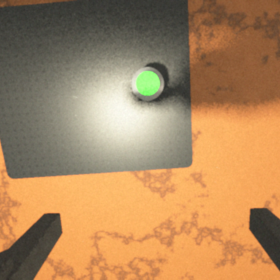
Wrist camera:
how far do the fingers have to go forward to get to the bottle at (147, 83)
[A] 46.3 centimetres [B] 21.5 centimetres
B
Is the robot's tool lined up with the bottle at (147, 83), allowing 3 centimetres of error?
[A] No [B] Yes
A
